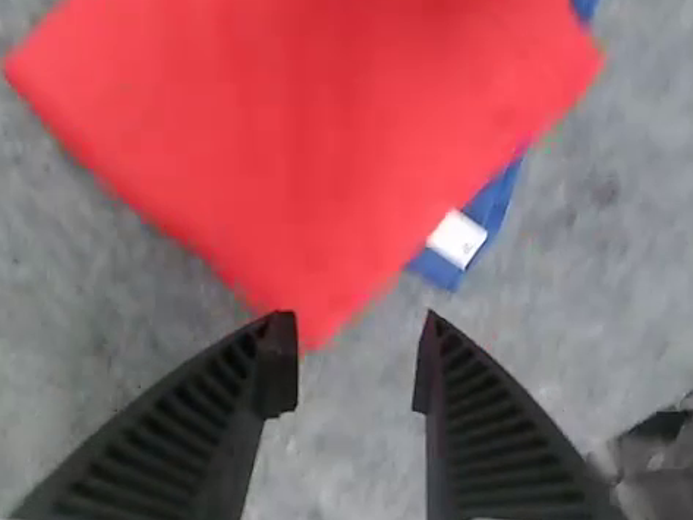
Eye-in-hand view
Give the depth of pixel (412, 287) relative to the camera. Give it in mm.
about 276 mm

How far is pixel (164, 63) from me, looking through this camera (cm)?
about 21.8 cm

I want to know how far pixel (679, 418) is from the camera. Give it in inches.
about 47.6 in

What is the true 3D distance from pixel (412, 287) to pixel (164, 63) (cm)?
about 13.1 cm

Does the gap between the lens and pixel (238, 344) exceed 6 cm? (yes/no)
yes

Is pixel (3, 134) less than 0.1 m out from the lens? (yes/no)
no

